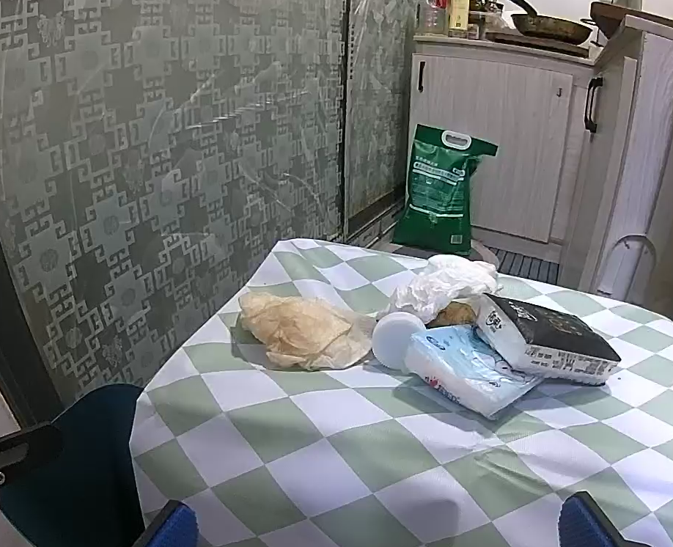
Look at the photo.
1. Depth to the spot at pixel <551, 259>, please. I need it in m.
About 1.4 m.
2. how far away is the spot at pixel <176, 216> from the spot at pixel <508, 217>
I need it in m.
About 1.1 m.
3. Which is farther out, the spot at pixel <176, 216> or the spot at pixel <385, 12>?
The spot at pixel <385, 12>.
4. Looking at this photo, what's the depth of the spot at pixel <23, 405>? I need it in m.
About 0.5 m.
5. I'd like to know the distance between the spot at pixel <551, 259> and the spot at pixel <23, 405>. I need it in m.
About 1.5 m.
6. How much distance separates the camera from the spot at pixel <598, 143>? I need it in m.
About 0.7 m.
